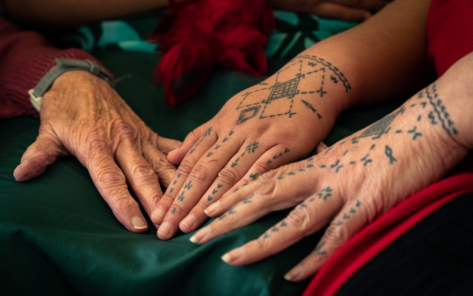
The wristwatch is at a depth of 50 cm.
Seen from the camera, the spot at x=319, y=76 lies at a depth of 44 cm.
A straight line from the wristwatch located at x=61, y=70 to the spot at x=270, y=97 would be 18 cm long.
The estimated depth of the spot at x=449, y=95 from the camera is 35 cm.
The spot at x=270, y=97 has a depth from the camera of 44 cm.
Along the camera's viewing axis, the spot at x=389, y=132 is 36 cm out.
